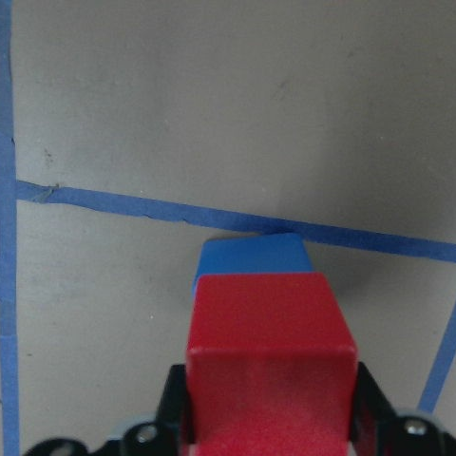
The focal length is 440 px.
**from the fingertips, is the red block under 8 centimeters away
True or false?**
True.

